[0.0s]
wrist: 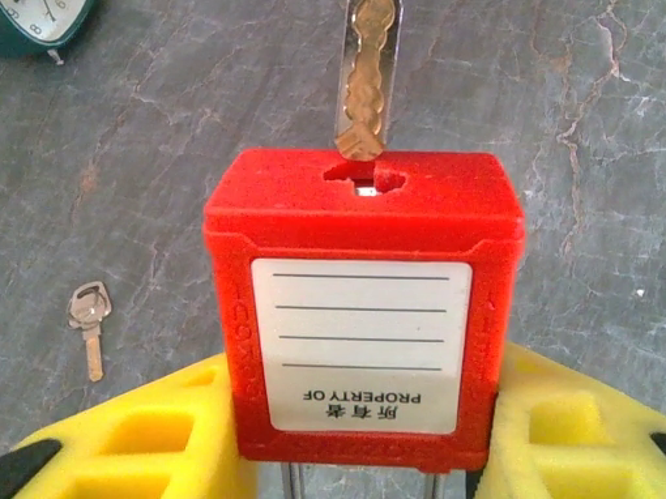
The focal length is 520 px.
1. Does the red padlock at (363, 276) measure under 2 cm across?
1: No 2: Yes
1: No
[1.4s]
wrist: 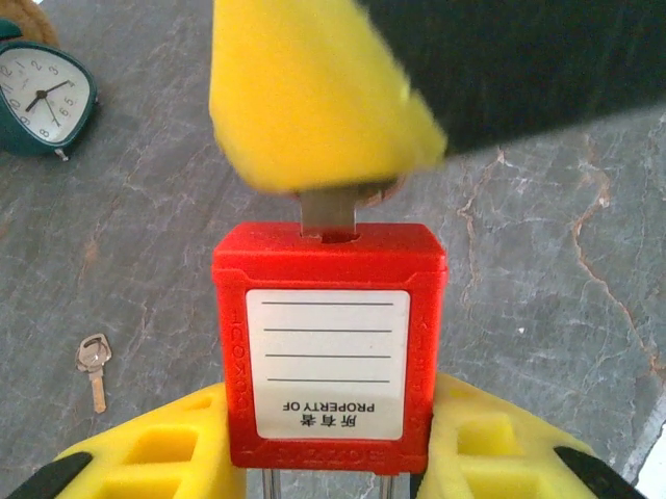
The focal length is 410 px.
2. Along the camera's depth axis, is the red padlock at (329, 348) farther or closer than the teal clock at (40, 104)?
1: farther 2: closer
2: closer
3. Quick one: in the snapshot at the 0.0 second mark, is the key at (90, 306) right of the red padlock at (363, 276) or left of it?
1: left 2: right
1: left
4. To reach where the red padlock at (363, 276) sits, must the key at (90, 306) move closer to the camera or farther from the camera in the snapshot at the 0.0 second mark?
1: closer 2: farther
1: closer
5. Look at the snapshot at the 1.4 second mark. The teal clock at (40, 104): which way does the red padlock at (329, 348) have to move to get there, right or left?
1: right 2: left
2: left
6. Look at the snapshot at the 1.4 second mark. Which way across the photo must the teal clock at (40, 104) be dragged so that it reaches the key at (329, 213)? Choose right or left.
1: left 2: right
2: right
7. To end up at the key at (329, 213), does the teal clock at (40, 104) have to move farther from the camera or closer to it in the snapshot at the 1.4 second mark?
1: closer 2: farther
1: closer
